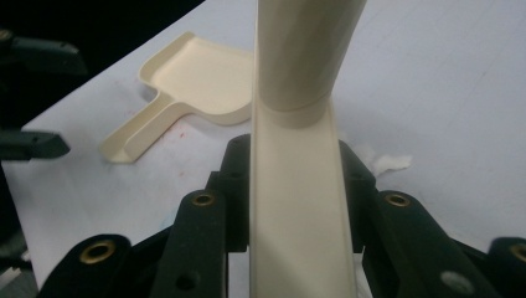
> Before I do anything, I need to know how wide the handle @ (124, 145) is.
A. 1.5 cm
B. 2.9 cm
B.
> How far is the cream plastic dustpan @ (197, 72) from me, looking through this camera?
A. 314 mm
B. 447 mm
A.
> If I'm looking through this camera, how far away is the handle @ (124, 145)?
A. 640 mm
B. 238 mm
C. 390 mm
B.
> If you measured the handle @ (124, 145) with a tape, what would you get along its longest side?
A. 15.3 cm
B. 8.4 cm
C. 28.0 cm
B.
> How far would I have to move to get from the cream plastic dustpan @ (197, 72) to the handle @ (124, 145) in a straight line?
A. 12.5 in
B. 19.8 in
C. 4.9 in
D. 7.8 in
C.
